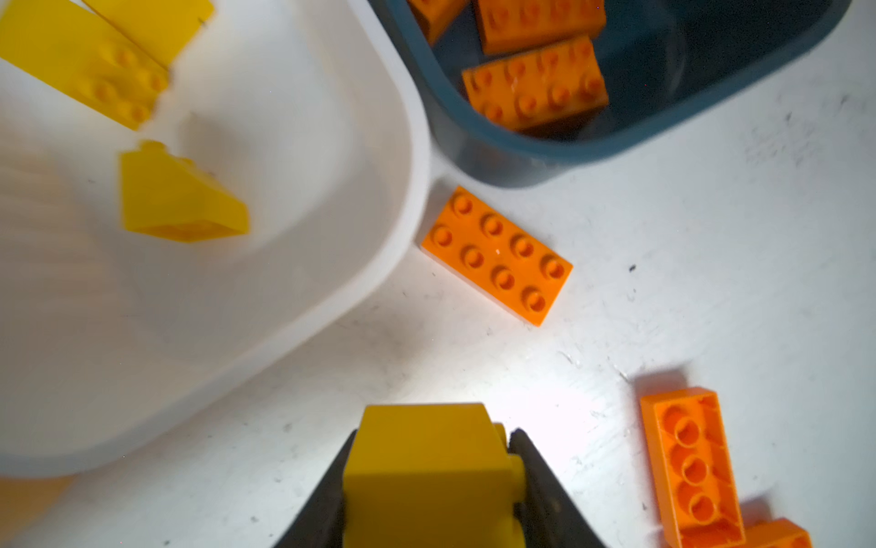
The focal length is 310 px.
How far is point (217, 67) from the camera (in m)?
0.15
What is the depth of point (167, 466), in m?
0.14
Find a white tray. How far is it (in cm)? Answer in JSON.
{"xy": [141, 322], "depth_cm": 14.2}
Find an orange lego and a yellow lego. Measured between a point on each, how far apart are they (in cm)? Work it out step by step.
Orange lego: pixel (482, 246), depth: about 13.9 cm
Yellow lego: pixel (433, 476), depth: about 7.1 cm
Gap in the image plane: about 5.8 cm
Depth gap = 13.9 - 7.1 = 6.8 cm
Distance = sqrt(gap in the image plane^2 + depth gap^2) = sqrt(5.8^2 + 6.8^2) = 8.9 cm
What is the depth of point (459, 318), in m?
0.15
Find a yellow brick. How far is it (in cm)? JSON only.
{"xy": [77, 37], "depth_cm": 12.1}
